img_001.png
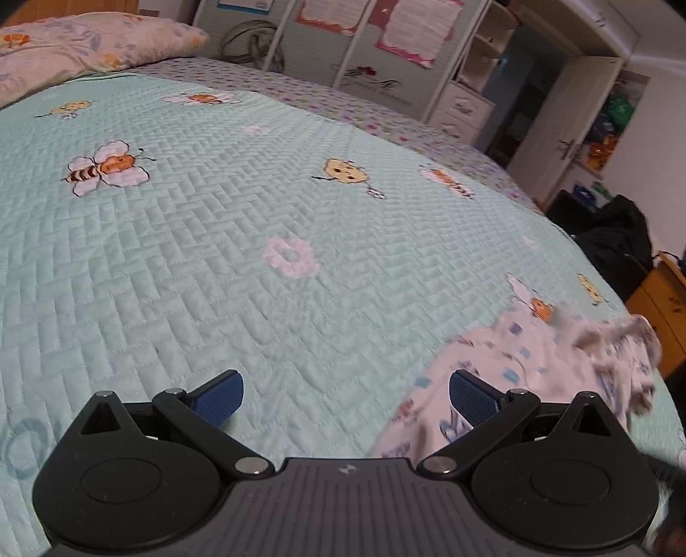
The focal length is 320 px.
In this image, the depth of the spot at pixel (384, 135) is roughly 83.1 cm.
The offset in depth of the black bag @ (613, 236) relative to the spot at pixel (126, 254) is 96.0 cm.
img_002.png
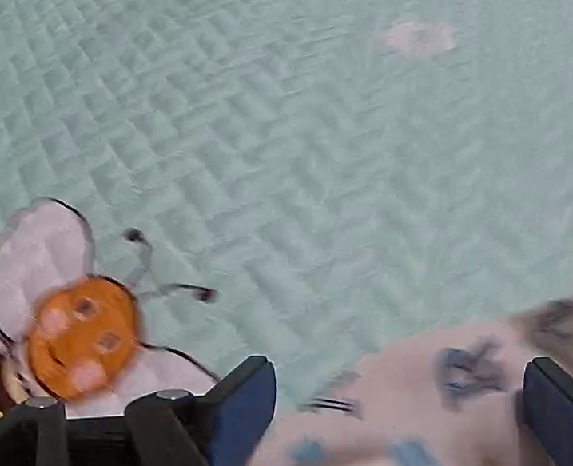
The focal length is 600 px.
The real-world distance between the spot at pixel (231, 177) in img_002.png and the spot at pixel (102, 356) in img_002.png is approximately 10.1 cm.
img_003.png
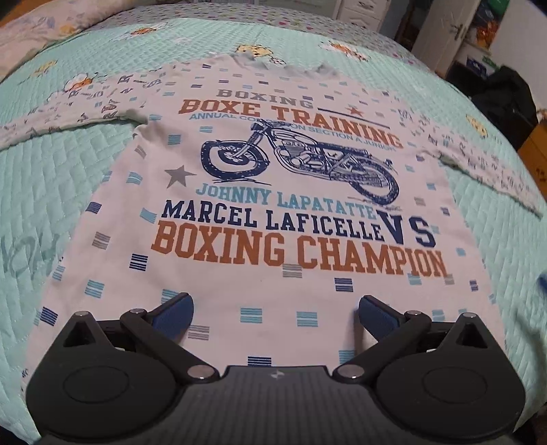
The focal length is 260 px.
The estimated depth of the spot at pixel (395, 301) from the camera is 16.4 cm.
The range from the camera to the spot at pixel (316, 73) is 35.1 cm.
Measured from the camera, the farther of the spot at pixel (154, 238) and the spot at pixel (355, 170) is the spot at pixel (355, 170).
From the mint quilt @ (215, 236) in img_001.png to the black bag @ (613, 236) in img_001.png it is 172.4 cm.
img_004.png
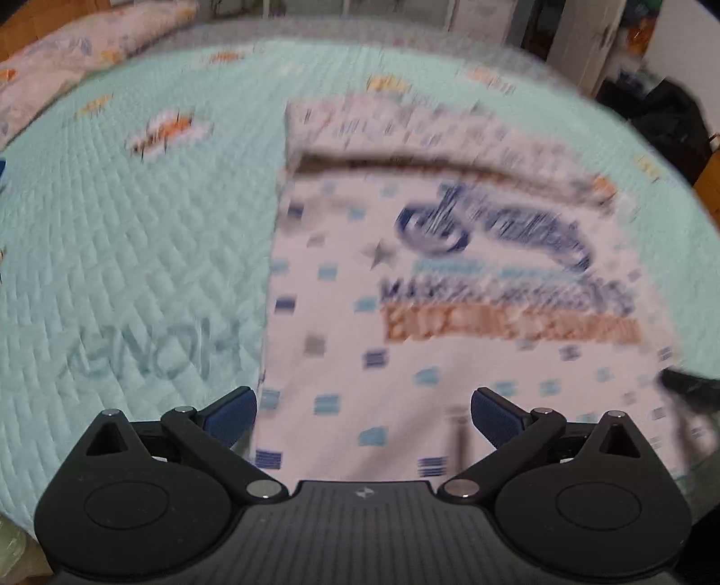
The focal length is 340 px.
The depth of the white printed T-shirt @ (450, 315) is 20.6 cm.
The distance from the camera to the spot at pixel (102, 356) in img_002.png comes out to 19.8 cm.
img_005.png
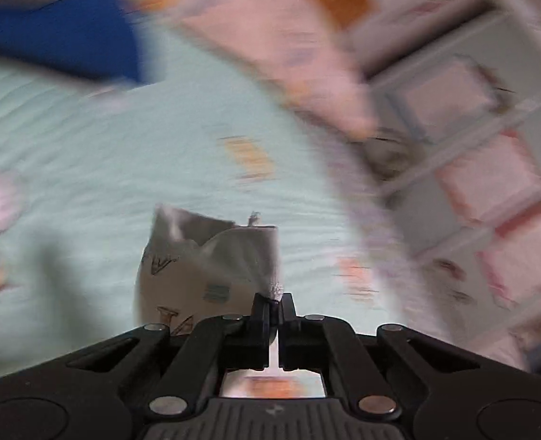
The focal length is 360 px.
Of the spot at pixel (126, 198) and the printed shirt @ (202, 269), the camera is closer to the printed shirt @ (202, 269).
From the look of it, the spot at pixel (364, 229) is 94.0 cm from the camera.
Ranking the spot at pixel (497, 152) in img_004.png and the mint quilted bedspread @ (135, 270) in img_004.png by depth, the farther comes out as the spot at pixel (497, 152) in img_004.png.
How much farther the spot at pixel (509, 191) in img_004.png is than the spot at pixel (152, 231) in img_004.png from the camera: 7.6 cm.
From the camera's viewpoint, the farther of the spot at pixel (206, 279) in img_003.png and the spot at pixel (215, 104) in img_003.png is the spot at pixel (215, 104) in img_003.png.
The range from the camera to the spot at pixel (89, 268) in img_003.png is 13.5 cm.
